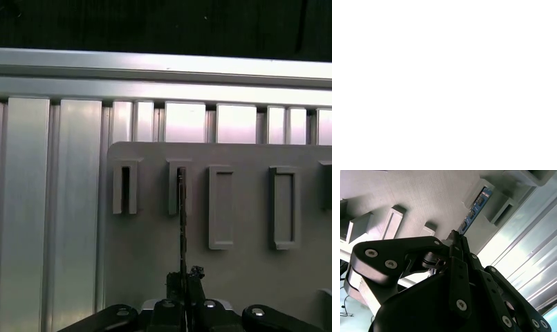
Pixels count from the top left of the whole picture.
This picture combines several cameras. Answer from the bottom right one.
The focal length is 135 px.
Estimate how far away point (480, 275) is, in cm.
9.9
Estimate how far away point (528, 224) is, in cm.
19.3
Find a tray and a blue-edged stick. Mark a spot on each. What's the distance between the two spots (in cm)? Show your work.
Tray: at (407, 196), depth ≈ 17.2 cm
Blue-edged stick: at (475, 207), depth ≈ 15.1 cm
Offset across the image ≈ 8.5 cm
Depth offset = 17.2 − 15.1 = 2.1 cm
Total distance = √(offset across the image² + depth offset²) = √(8.5² + 2.1²) = 8.8 cm
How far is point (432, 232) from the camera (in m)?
0.18
